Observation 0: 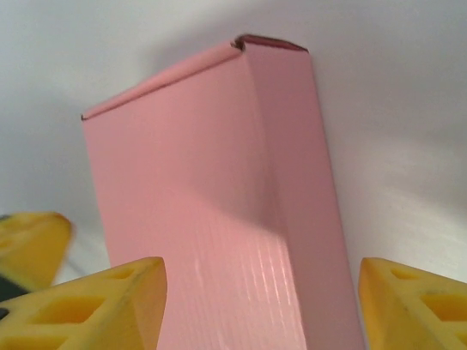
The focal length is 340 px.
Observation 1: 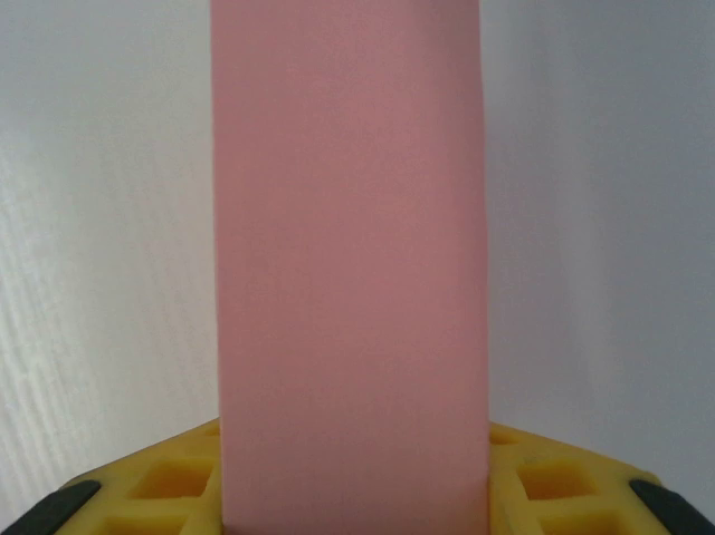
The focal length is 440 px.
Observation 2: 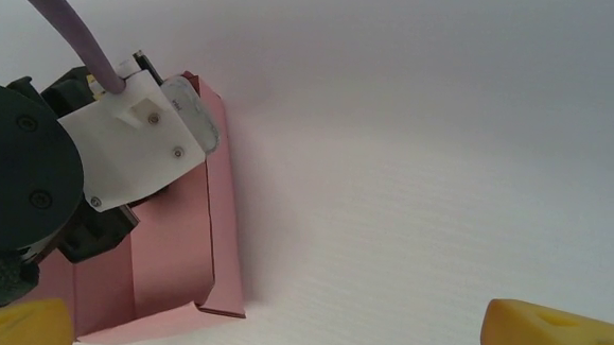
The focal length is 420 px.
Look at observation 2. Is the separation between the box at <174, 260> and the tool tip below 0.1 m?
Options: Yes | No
No
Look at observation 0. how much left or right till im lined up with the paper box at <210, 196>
0.019 m left
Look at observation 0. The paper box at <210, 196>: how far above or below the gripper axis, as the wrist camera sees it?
0.007 m up
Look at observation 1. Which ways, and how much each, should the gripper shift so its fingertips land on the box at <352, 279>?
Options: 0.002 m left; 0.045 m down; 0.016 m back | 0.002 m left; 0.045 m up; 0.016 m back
0.002 m left; 0.045 m up; 0.016 m back
